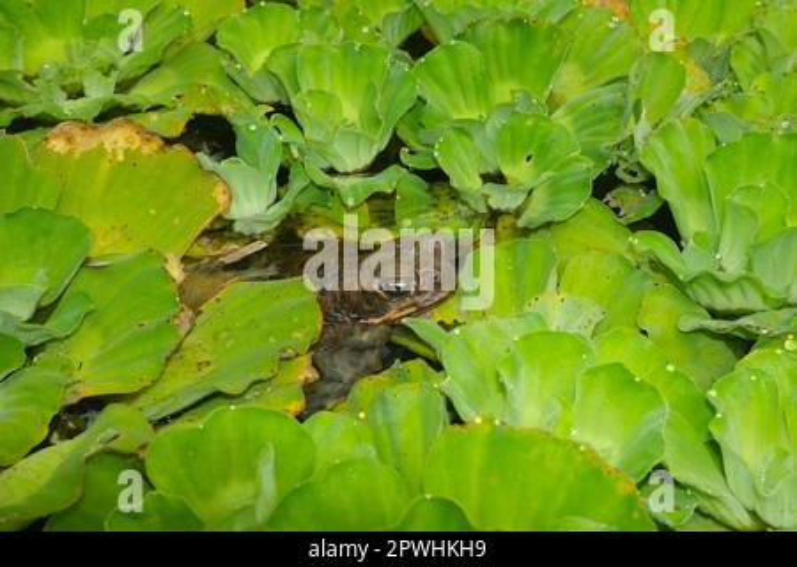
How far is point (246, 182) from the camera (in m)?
0.72
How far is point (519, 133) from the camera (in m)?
0.73
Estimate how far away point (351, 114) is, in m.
0.73
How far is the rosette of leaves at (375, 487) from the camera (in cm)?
58.5
